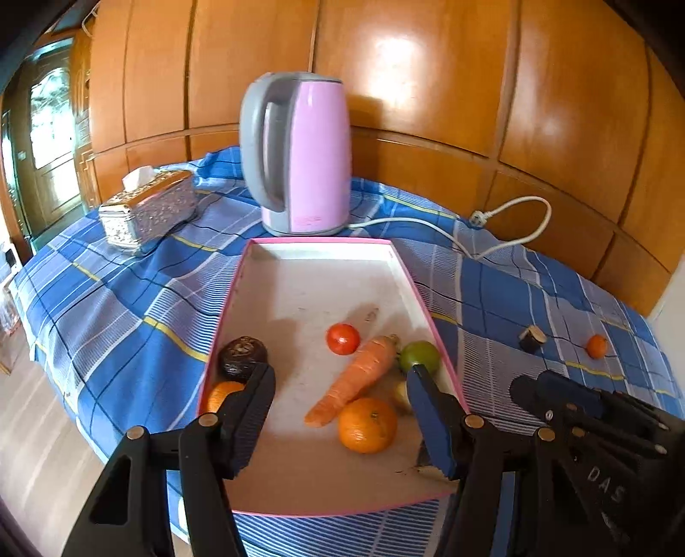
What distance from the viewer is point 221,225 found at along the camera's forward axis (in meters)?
0.414

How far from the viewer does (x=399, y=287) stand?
0.306 m

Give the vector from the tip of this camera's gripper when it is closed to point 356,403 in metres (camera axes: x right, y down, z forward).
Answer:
(0.011, 0.036, 0.036)

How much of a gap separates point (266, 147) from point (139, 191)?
231 millimetres

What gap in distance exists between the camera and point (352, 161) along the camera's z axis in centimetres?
49.8

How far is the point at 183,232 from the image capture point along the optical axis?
15.50 inches

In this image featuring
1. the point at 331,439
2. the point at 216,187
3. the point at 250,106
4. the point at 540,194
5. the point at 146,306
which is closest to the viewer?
the point at 331,439

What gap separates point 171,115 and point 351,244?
0.703 meters

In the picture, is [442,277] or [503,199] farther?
[503,199]

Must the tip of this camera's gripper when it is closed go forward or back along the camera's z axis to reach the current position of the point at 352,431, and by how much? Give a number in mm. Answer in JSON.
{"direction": "forward", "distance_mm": 23}

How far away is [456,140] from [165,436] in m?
0.569

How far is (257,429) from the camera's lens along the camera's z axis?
8.5 centimetres

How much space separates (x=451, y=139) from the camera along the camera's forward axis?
0.411 m

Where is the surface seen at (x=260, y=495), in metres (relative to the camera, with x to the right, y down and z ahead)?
(-0.053, 0.130, 0.133)

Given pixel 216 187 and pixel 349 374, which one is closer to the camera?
pixel 349 374

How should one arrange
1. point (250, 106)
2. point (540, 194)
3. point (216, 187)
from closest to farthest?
point (250, 106)
point (540, 194)
point (216, 187)

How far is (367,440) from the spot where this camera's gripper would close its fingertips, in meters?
0.061

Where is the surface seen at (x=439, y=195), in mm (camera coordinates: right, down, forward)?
(205, -213, 488)

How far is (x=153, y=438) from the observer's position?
0.062m

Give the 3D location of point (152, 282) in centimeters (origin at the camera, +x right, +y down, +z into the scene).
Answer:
(-24.9, -2.2, 28.3)

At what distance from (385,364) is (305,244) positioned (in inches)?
7.68

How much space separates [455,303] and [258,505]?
0.298 metres

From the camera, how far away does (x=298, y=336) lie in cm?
24.3

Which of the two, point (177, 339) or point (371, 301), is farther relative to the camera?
point (371, 301)

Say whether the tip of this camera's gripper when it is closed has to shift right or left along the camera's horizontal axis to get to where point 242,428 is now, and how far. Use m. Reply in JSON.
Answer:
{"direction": "left", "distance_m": 0.031}

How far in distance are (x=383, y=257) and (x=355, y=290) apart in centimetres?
7.3

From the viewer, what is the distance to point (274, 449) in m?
0.161
